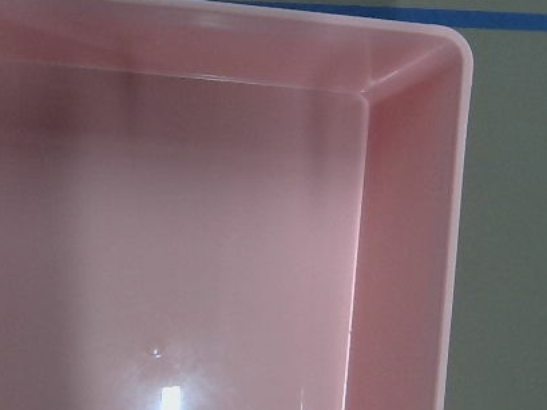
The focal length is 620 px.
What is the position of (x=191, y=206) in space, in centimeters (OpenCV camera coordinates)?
(-4.6, 0.1, 34.5)

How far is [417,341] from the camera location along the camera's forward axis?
11.10 inches

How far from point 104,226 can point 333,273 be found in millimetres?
132

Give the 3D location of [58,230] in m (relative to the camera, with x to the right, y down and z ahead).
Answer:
(-0.119, 0.014, 0.334)

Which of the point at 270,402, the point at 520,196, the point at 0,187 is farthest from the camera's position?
the point at 520,196

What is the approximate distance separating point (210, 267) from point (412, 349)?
0.392ft

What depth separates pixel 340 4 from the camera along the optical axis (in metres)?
0.36

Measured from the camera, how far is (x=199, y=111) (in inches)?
13.57

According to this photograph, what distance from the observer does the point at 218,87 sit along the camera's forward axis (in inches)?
13.61

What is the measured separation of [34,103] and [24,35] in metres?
0.05

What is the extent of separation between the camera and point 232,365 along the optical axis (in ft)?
1.15

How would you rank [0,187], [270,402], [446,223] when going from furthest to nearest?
[270,402] → [0,187] → [446,223]

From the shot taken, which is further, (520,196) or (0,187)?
(520,196)

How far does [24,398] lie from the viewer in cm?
33.3

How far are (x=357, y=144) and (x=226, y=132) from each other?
7.6 centimetres

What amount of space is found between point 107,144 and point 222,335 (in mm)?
125

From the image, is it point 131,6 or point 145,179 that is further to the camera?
point 145,179

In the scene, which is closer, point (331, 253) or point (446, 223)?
point (446, 223)

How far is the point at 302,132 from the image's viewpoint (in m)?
0.35

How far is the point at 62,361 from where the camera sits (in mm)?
335

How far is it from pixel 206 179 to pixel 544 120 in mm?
204

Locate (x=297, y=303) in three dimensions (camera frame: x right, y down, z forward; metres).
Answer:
(0.014, 0.057, 0.355)

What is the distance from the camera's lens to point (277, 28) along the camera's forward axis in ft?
0.85
